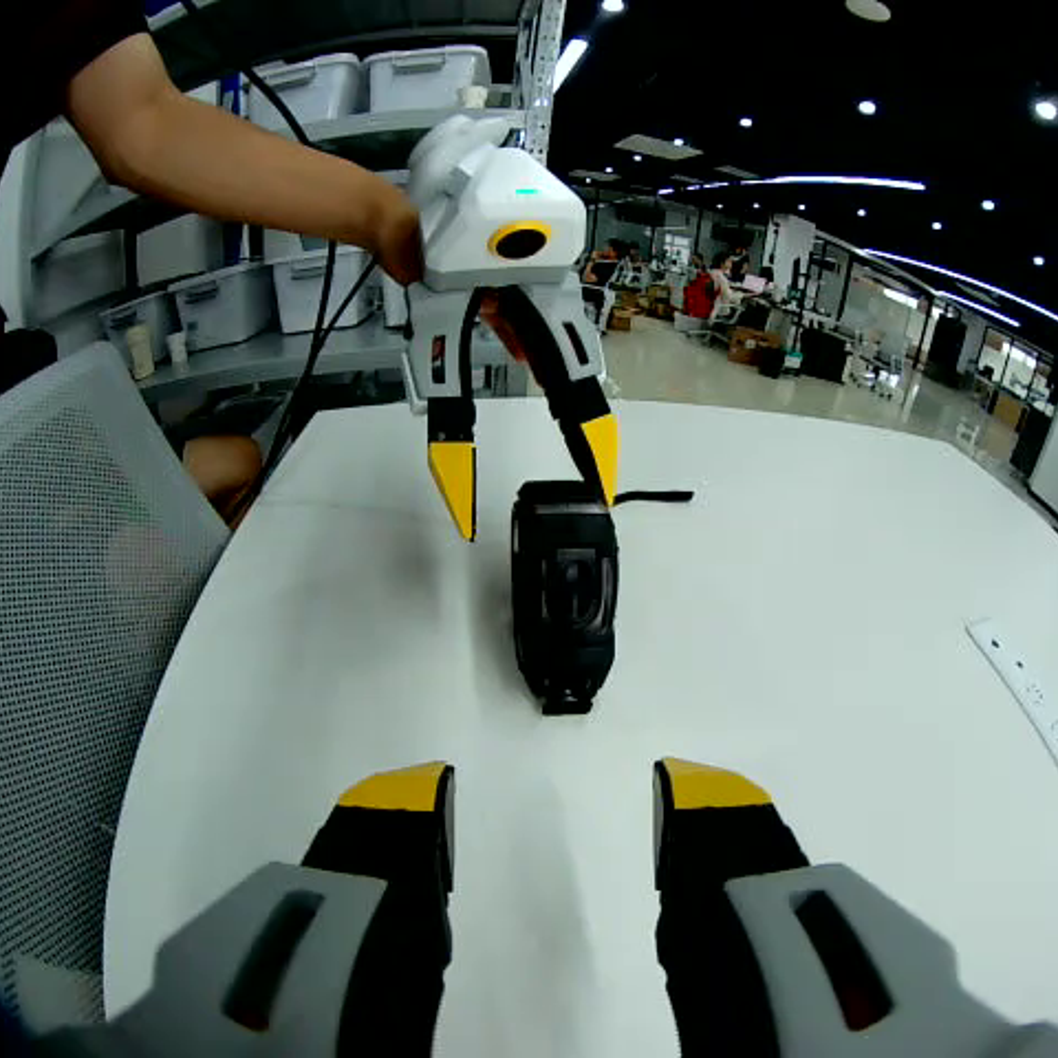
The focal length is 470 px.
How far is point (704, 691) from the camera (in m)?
0.227
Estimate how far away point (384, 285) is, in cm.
96.7
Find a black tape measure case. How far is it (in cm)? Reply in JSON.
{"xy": [563, 527], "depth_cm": 19.6}
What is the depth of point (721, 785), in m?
0.086
